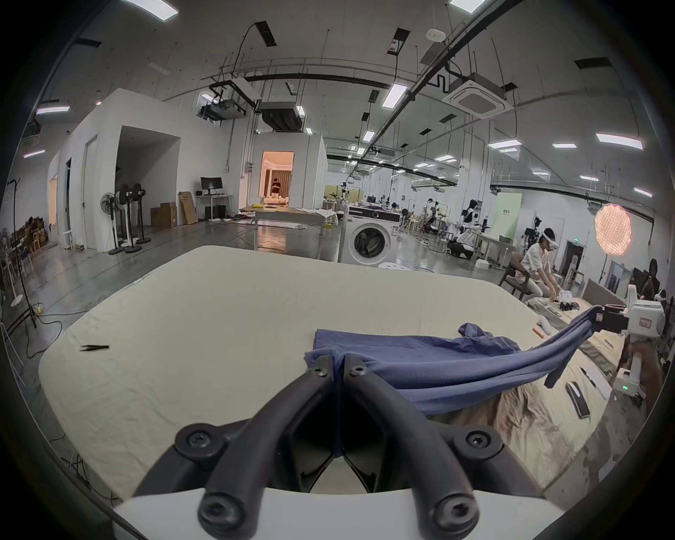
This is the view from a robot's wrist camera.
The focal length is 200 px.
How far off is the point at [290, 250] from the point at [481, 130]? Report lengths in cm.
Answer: Around 792.5 cm, point to point.
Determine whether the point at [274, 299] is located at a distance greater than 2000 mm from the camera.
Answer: no
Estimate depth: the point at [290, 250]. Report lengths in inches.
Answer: Close to 125.5 in.
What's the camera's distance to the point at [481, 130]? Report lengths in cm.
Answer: 485.7 cm, roughly.
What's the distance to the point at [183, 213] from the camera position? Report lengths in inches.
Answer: Close to 159.1 in.
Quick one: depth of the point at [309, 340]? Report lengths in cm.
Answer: Estimated at 48.5 cm.
